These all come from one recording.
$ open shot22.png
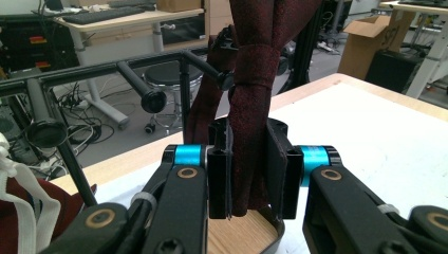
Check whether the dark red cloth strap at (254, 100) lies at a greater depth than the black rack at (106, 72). No.
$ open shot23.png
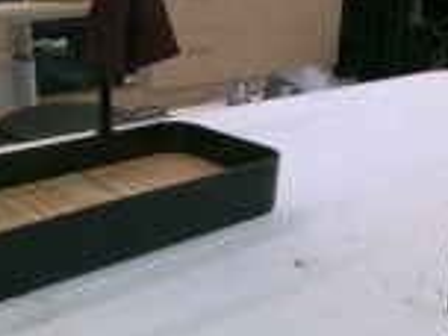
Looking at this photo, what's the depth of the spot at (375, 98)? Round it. 62 centimeters.
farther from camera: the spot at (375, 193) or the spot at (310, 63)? The spot at (310, 63).
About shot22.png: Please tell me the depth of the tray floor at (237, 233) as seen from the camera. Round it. 24 centimeters.
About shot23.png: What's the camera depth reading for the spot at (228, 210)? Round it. 33 centimeters.
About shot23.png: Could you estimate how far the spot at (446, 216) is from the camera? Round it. 36 centimeters.
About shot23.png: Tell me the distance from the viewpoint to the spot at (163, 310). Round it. 25 centimeters.
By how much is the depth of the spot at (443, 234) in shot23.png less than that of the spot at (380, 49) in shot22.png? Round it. 159 centimeters.
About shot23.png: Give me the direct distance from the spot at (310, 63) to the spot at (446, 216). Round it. 337 centimeters.
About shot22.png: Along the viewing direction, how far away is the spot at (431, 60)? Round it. 157 centimeters.
